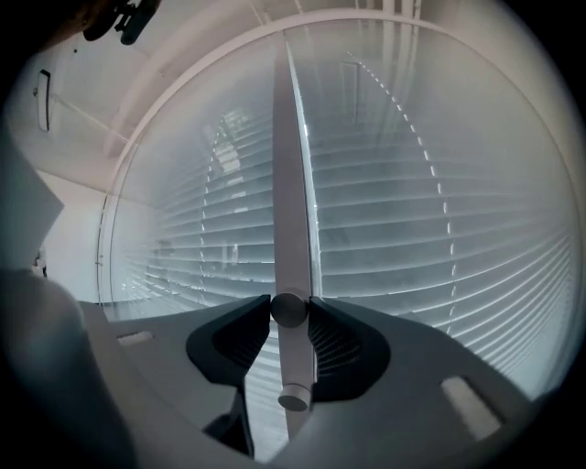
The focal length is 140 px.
(1) Locate any blinds with one point.
Solution: (394, 238)
